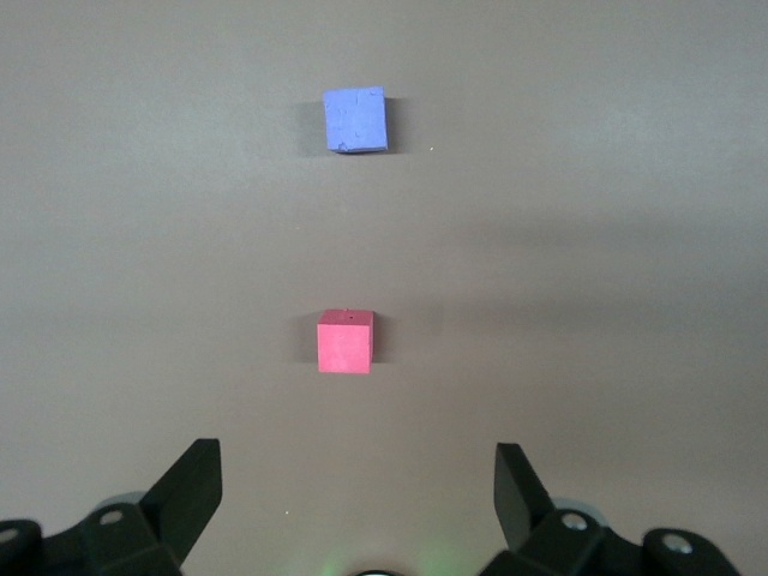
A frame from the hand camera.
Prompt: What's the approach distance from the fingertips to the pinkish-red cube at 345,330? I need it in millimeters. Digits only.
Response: 368

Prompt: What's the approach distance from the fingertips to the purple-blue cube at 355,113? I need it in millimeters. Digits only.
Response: 330

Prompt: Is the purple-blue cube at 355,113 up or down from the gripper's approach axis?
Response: up

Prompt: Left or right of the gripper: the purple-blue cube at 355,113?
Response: left

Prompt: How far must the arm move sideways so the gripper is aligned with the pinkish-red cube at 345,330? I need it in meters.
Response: left 0.039

